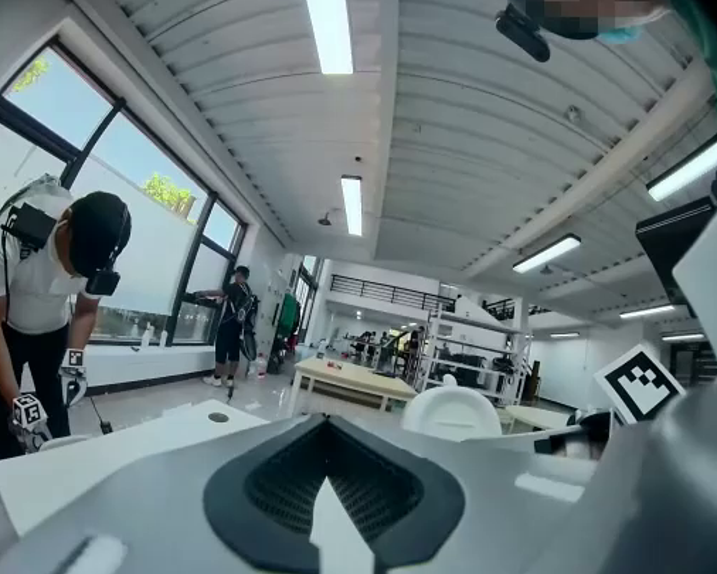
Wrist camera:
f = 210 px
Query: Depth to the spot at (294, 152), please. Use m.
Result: 2.1 m
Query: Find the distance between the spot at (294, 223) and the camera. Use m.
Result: 3.9 m
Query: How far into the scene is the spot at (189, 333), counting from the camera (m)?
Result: 2.4 m
